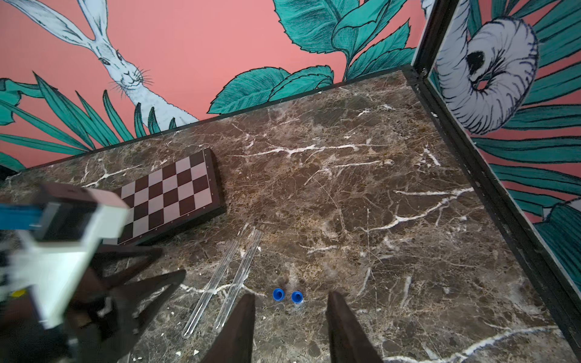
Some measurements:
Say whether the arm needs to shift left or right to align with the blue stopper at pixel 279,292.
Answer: Confirmed: left.
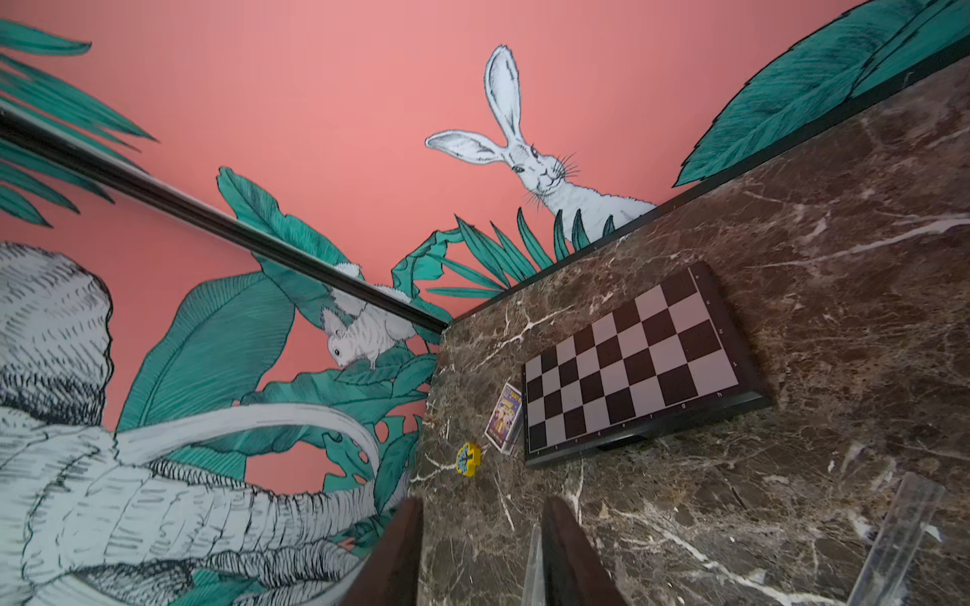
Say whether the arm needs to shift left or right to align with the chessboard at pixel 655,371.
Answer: Confirmed: right.
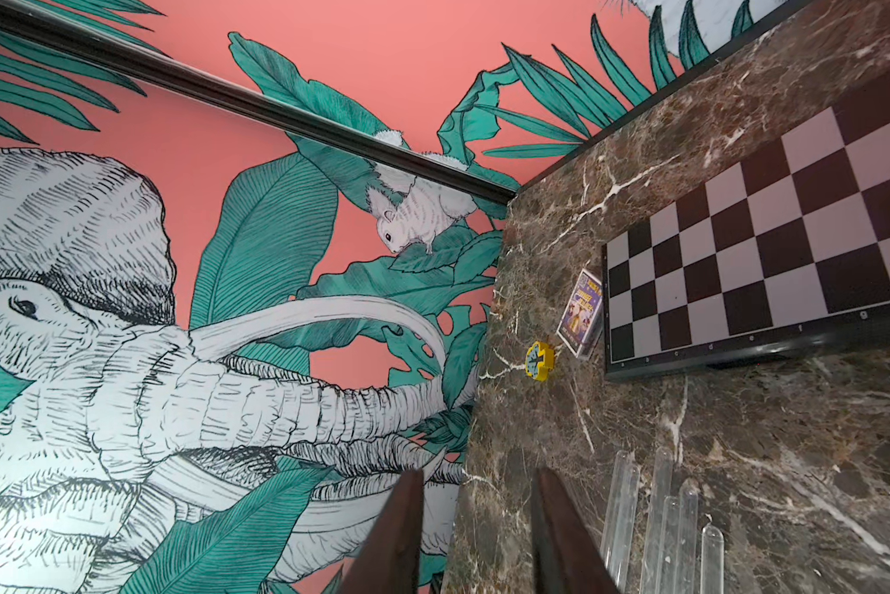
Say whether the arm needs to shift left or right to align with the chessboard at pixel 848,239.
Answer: Confirmed: right.
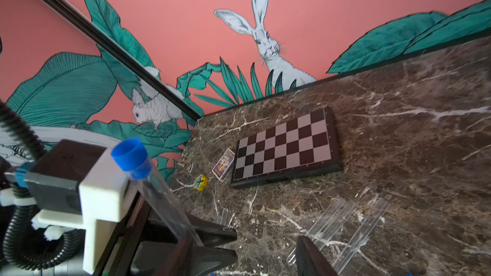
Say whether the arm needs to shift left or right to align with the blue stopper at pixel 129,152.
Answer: Confirmed: left.
